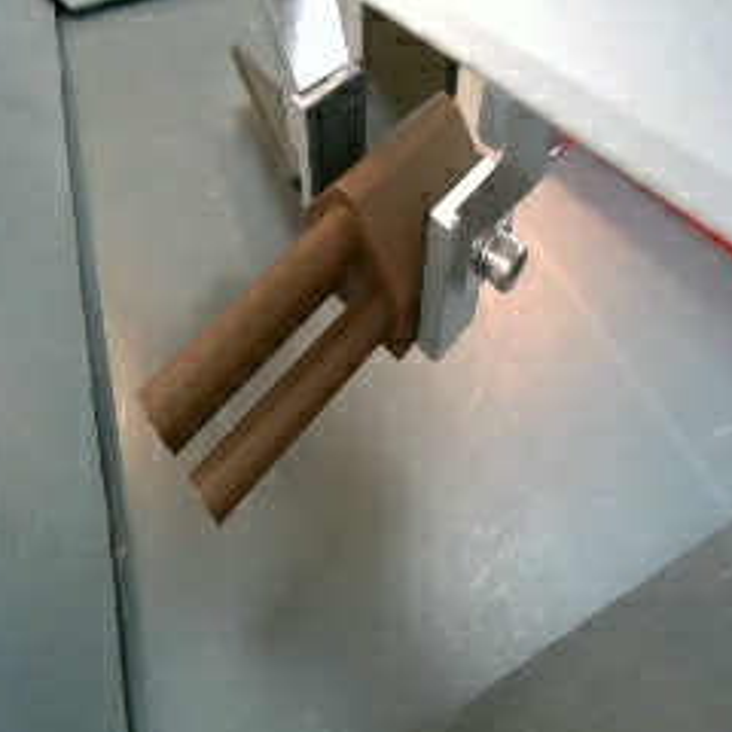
- Range to pixel (529, 224)?
[A] 29.3 cm
[B] 7.2 cm
[C] 14.5 cm
- [A]
- please estimate depth for pixel (10, 516)
[A] 35.6 cm
[B] 17.3 cm
- [B]
- I need to know which of pixel (449, 306) and pixel (68, 510) is farther from the camera.
[A] pixel (449, 306)
[B] pixel (68, 510)
- [B]
- From where the camera is, is pixel (77, 437) the more distant one compared to pixel (44, 544)?
[A] No
[B] Yes
- [B]
